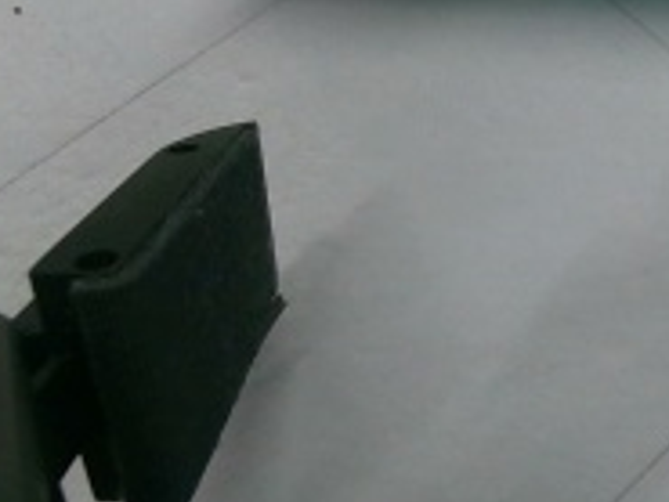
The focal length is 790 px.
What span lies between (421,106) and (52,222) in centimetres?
5.8

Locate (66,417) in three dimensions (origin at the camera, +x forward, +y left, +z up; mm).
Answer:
(79, 24, -16)

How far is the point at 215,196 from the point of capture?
9.1 cm

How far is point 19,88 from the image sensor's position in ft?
0.45

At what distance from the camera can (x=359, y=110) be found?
0.13m

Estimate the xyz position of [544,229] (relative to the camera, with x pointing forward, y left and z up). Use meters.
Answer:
(0.113, -0.031, 0.003)

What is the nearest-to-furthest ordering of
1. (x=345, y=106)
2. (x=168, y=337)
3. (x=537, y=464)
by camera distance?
1. (x=168, y=337)
2. (x=537, y=464)
3. (x=345, y=106)

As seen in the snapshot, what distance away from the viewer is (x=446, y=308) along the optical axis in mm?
112

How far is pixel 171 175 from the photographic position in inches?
3.61

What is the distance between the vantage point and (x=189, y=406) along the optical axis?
8.6 cm

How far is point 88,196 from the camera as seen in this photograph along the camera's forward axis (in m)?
0.13

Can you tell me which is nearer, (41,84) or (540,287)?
(540,287)

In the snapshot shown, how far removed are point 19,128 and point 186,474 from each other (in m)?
0.07

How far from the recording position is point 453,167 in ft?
0.39

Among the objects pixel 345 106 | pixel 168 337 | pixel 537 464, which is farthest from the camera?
pixel 345 106

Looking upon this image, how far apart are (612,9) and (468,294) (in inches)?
2.18

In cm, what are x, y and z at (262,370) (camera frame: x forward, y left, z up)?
(11.4, 0.9, -1.7)

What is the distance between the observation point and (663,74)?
0.12m

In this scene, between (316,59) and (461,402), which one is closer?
(461,402)

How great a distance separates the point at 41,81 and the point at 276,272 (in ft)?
0.17

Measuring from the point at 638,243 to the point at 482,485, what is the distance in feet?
0.14

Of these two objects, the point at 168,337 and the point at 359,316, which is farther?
the point at 359,316
